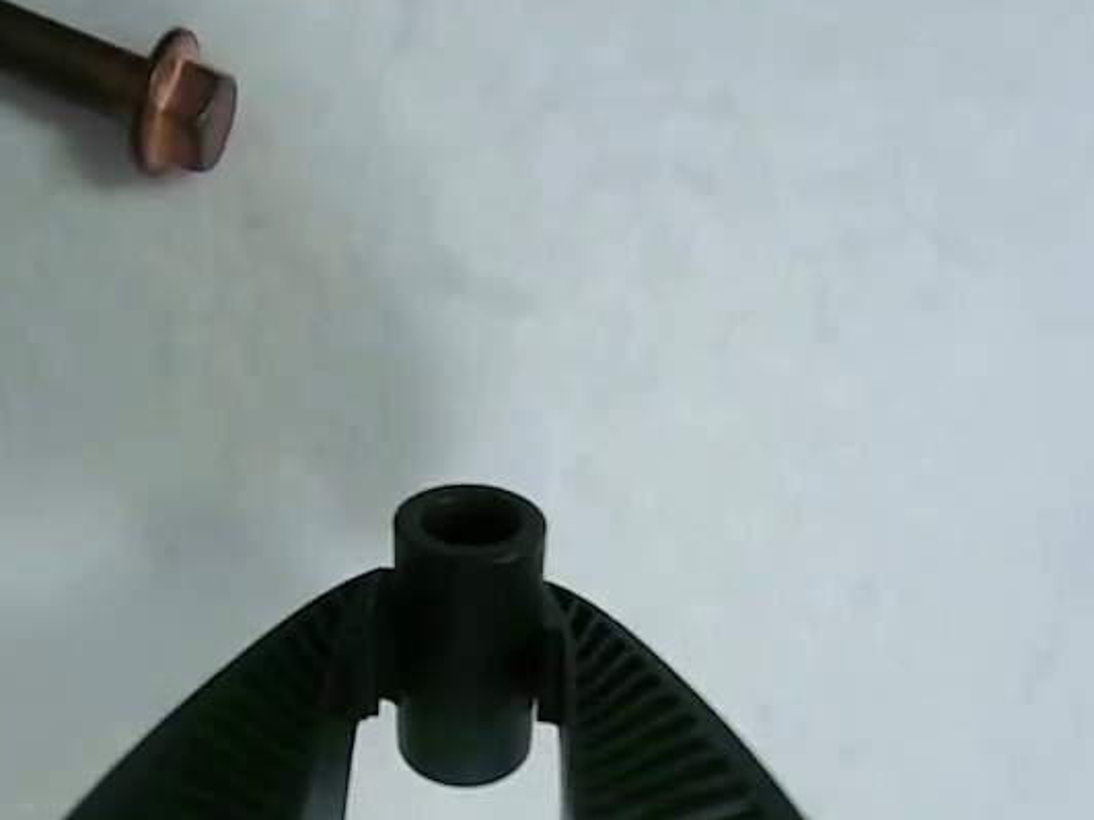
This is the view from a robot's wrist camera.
Does a 1 centimeter opening suffice to grasp the upright black sleeve at (x=471, y=629) across its width?
A. No B. Yes
A.
Depth to the upright black sleeve at (x=471, y=629), please.
A. 6.4 centimeters B. 11.5 centimeters
B.
how long is the upright black sleeve at (x=471, y=629) actually, not in the image
A. 1.1 centimeters B. 4.1 centimeters C. 8.1 centimeters D. 2.1 centimeters
B.
